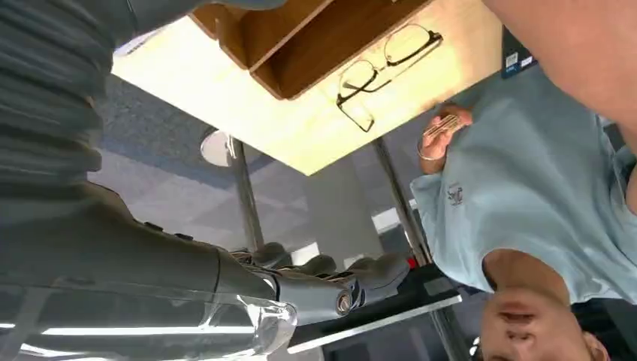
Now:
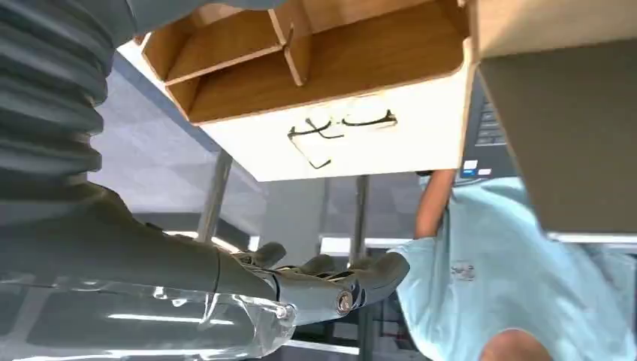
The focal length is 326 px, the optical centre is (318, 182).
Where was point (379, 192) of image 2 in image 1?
[398, 153]
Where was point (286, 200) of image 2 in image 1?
[326, 193]
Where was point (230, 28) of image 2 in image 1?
out of view
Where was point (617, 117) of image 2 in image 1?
out of view
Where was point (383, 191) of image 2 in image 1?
[400, 152]
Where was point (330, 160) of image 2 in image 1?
[373, 120]
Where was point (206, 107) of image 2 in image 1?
[293, 78]
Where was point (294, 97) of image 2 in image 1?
[396, 11]
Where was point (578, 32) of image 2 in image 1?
out of view
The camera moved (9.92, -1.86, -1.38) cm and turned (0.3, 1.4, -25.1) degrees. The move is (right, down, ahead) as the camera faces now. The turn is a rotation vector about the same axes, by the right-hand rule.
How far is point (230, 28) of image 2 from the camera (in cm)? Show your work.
Match in image 1: out of view, so can't triangulate
Estimated depth ≈ 23.2 cm
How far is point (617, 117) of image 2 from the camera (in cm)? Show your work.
Match in image 1: out of view, so can't triangulate
Estimated depth ≈ 20.2 cm
